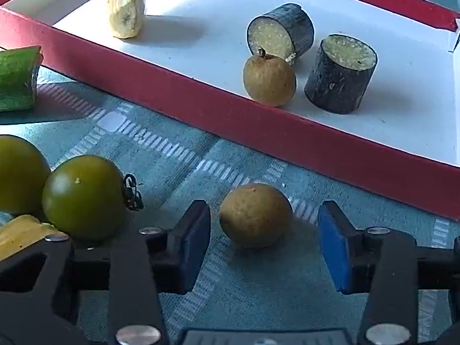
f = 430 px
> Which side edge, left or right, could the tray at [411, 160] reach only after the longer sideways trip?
Left
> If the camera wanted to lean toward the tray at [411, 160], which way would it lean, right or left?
Right
